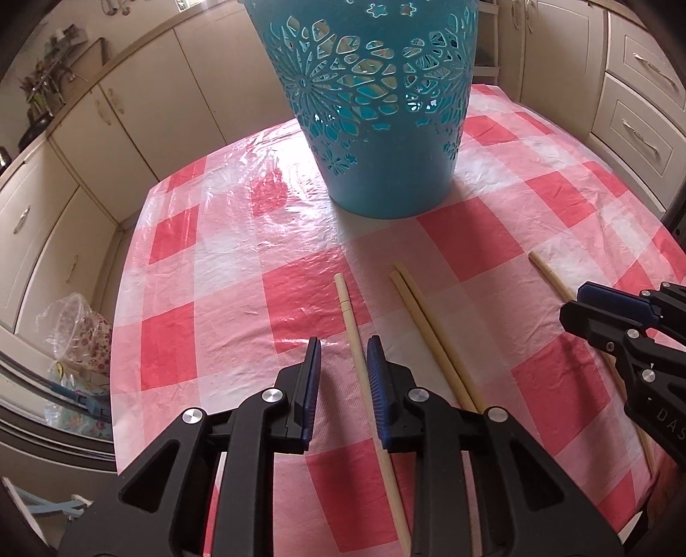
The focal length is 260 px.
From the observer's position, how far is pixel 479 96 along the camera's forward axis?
0.26 metres

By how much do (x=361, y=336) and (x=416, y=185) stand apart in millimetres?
93

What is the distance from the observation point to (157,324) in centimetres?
15.7

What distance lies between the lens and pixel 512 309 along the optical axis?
4.86 inches

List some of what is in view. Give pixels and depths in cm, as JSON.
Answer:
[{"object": "blue bucket", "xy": [377, 170], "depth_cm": 13.7}]

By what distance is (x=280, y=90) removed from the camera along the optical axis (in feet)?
2.60

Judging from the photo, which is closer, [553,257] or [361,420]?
[361,420]

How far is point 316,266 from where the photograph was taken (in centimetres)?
16.2

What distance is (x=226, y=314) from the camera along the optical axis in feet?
0.51

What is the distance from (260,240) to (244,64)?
0.93 meters

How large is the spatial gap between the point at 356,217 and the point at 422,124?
83 mm

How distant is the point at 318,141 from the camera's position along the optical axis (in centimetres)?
13.6

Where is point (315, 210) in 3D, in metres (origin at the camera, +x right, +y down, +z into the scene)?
(-0.019, -0.051, 0.190)

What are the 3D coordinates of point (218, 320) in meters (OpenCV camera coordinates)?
(-0.077, 0.026, 0.152)

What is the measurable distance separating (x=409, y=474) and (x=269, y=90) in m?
1.09

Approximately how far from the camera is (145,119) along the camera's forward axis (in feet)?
2.21

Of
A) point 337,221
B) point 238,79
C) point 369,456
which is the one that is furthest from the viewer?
point 238,79

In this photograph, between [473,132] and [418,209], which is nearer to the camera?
[418,209]
